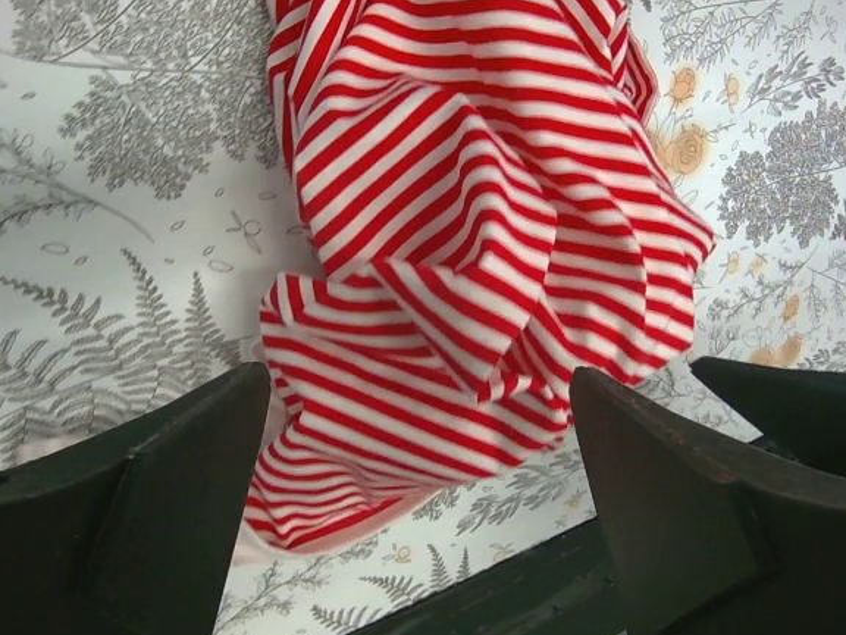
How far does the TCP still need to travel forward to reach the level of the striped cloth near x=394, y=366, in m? About 0.03 meters along the axis.
